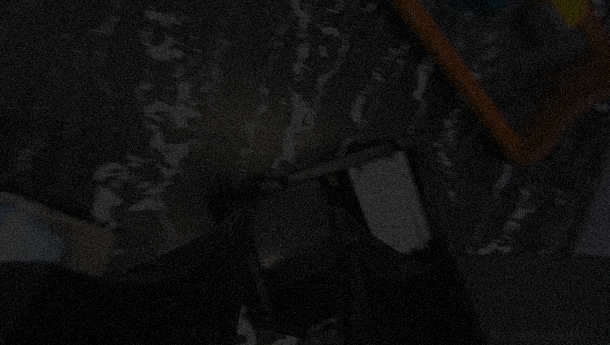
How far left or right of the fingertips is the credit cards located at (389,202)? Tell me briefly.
Best guess: 79 mm right.
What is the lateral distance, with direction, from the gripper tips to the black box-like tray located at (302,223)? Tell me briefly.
6 mm right, roughly.
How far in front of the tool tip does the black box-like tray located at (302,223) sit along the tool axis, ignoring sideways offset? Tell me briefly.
Something like 75 mm.
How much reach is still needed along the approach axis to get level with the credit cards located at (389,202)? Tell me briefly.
Around 67 mm forward.
